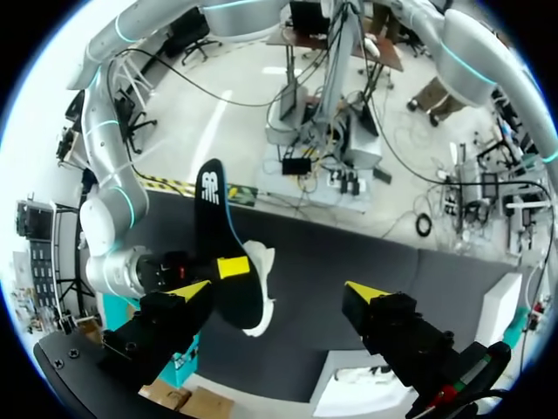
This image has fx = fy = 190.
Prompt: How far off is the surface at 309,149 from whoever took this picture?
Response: Around 1220 millimetres.

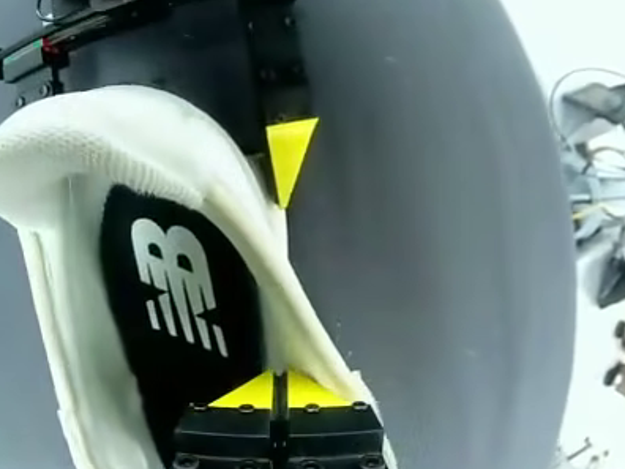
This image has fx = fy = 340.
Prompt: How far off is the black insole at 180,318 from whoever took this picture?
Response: Around 117 millimetres.

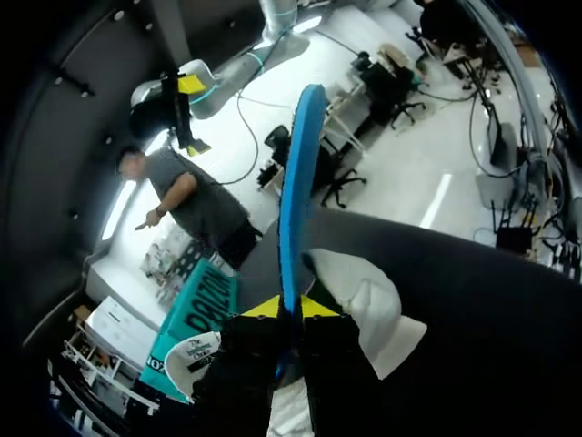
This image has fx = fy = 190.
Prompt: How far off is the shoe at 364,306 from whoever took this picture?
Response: Around 114 millimetres.

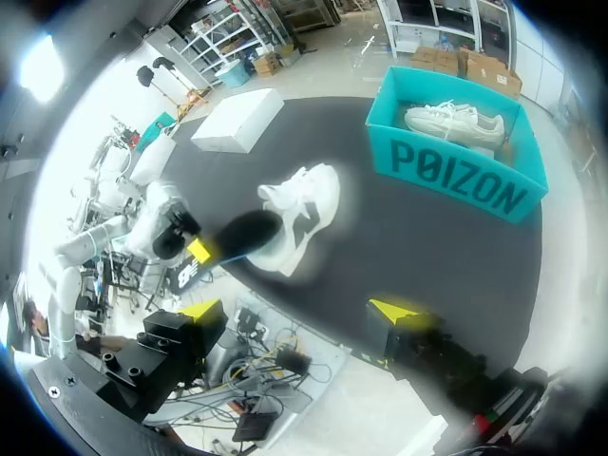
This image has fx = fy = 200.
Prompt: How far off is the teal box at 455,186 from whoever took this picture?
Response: Around 317 millimetres.

